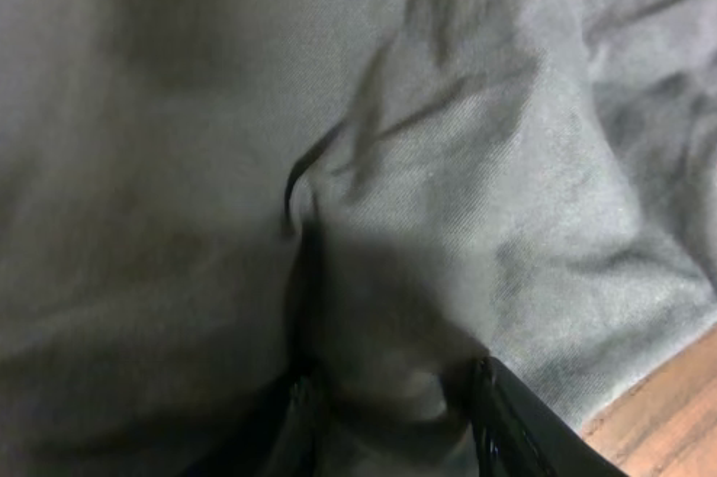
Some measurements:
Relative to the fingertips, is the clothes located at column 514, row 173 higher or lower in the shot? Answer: higher
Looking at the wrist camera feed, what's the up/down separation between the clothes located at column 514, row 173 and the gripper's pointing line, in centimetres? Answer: up 3.5 cm
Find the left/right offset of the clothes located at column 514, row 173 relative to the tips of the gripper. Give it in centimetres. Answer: right 2.6 cm
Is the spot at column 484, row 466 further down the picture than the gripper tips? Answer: yes
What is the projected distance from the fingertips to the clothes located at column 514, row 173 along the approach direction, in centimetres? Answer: 2.8 cm
